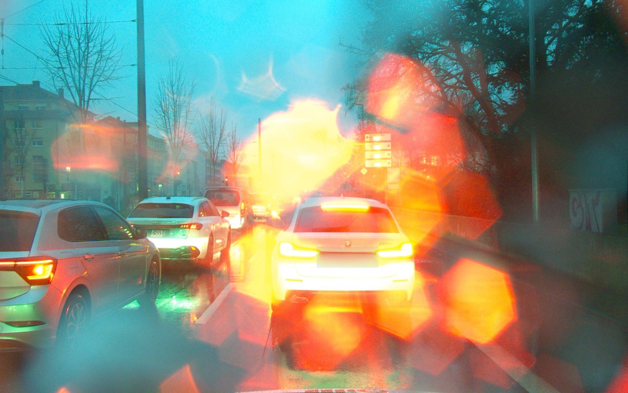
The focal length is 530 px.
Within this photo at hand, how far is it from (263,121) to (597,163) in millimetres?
49459

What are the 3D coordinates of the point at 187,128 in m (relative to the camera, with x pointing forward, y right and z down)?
(24.48, -6.10, -2.85)

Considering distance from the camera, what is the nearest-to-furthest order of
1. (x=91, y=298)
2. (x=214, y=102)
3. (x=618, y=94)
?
1. (x=91, y=298)
2. (x=618, y=94)
3. (x=214, y=102)

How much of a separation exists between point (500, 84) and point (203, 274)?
9.59 metres

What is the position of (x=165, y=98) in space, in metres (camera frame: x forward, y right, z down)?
(23.61, -6.84, -4.04)

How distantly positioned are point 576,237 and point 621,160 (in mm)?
1561

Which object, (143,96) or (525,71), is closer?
(525,71)

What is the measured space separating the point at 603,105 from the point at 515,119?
578 cm

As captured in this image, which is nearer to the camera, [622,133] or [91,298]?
[91,298]

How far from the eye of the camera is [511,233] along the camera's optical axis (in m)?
12.2

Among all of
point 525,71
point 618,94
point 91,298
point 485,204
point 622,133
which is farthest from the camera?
point 485,204

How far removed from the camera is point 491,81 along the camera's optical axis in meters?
15.3

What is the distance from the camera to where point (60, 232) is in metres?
4.66

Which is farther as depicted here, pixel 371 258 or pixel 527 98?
pixel 527 98

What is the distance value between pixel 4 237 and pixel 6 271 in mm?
273

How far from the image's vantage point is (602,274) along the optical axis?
8.45 metres

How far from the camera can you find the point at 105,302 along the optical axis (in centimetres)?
528

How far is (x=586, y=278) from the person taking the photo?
29.2 ft

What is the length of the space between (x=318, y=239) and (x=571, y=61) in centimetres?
979

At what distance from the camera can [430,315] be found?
5.97 m

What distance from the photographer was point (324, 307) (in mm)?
6042

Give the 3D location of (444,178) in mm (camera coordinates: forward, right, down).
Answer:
(23665, 5630, -624)

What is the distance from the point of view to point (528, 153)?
46.2ft
